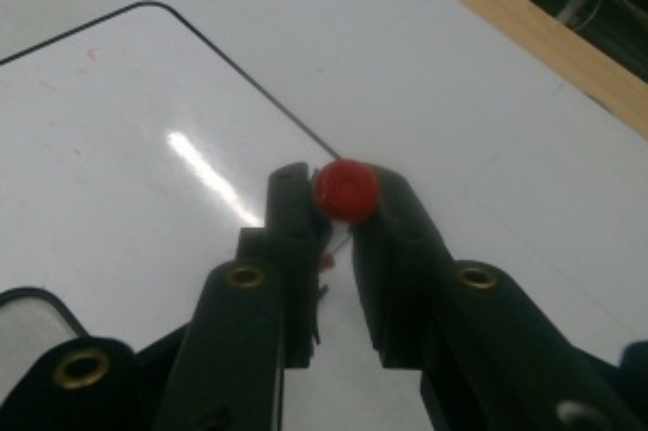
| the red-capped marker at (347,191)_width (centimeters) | 1.2 |
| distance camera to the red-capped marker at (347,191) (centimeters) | 8.8 |
